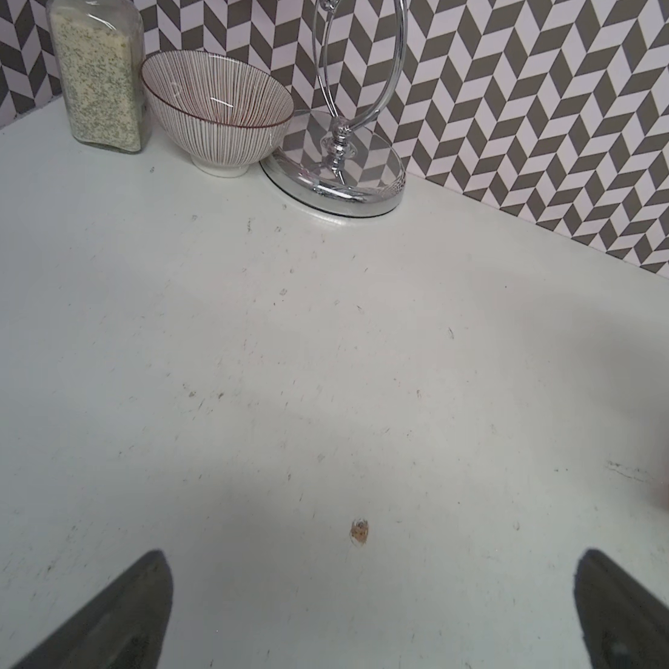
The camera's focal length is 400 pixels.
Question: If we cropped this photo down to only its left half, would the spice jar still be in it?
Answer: yes

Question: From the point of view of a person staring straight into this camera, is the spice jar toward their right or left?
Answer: right

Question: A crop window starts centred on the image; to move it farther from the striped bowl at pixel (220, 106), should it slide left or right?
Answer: right

